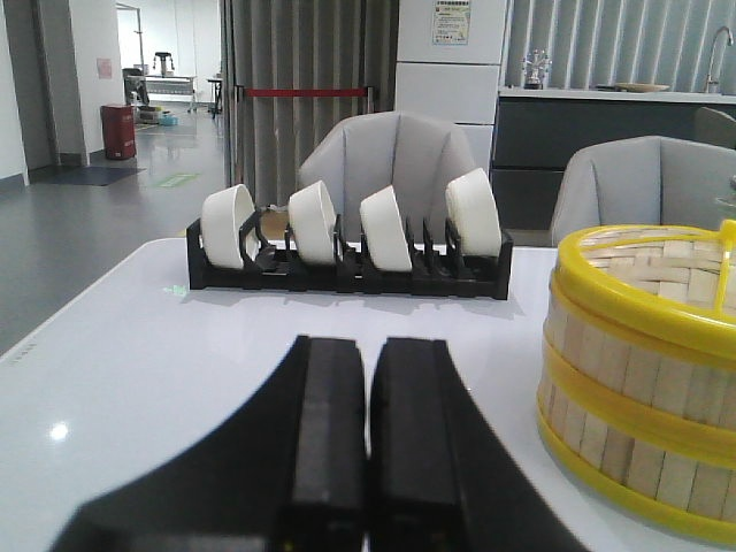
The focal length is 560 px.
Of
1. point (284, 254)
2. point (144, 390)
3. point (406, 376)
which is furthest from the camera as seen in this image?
point (284, 254)

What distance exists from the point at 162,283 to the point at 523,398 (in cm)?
47.0

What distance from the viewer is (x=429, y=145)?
4.879 feet

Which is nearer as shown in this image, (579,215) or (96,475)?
(96,475)

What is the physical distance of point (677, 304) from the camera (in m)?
0.334

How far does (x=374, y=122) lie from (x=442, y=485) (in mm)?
1508

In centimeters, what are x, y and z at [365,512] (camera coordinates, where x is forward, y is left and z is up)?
(7.4, 0.1, -3.4)

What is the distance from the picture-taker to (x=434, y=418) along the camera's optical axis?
0.294ft

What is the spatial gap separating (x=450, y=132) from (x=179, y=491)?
1.470 metres

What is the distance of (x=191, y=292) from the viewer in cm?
70.2

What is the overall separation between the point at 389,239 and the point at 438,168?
81.6 cm

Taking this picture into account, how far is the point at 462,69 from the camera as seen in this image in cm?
296.7

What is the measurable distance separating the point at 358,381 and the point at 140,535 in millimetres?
46

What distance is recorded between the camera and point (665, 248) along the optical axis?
1.279 ft

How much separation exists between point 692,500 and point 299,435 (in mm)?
359

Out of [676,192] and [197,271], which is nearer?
[197,271]

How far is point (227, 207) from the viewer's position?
2.314ft

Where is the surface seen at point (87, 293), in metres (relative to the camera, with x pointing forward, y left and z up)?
(0.688, 0.341, -0.052)

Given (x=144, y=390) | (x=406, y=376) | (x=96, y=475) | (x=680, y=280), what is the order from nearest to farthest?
(x=406, y=376) < (x=680, y=280) < (x=96, y=475) < (x=144, y=390)

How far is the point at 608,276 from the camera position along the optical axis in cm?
37.2

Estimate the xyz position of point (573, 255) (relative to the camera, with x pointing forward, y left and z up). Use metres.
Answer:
(0.410, -0.148, -0.004)

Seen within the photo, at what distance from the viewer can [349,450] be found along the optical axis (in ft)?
0.272

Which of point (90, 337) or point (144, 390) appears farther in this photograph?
point (90, 337)
